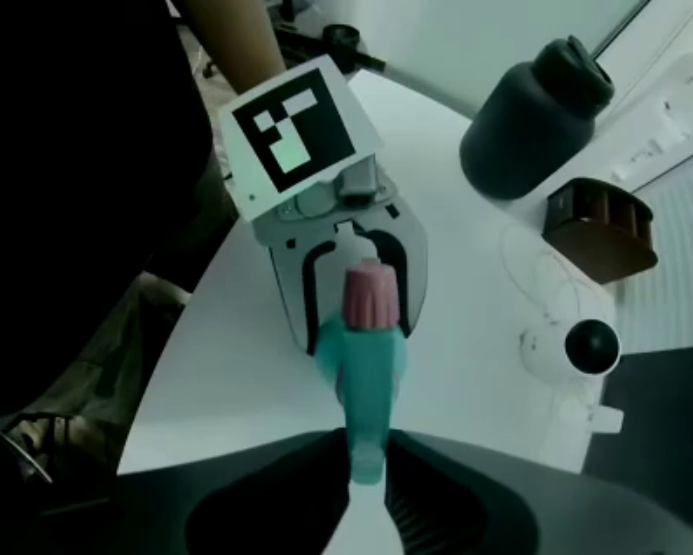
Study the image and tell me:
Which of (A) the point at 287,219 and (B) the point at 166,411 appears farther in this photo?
(B) the point at 166,411

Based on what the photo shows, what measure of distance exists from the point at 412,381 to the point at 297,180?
0.770 ft

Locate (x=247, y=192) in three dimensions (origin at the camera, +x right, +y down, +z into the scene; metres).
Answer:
(-0.056, -0.048, 0.143)

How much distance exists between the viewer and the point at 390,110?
40.7cm

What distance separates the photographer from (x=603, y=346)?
20.4 cm

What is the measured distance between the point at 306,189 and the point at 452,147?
1.129ft

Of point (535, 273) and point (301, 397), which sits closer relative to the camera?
point (301, 397)

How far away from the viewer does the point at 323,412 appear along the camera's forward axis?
0.828ft

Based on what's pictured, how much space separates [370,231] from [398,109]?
0.34m

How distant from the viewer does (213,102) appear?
1370 millimetres

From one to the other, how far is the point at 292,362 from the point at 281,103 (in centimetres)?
22.8

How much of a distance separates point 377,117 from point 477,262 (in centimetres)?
27.7

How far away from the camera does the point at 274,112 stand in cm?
12.8

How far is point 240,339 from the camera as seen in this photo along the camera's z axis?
0.872 ft

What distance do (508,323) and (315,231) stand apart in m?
0.28

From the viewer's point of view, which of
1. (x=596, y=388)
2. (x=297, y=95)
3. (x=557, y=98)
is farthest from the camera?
(x=596, y=388)

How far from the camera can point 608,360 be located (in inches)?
7.80

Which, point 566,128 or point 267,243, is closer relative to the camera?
point 267,243

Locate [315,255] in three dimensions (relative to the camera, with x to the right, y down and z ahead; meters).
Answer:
(-0.024, -0.017, 0.199)

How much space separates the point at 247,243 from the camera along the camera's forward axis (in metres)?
0.30

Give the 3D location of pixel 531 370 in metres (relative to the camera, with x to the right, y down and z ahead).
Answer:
(0.242, 0.119, 0.286)

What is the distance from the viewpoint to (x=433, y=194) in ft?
1.18

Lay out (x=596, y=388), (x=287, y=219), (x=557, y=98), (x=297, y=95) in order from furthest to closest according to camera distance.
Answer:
(x=596, y=388)
(x=557, y=98)
(x=287, y=219)
(x=297, y=95)
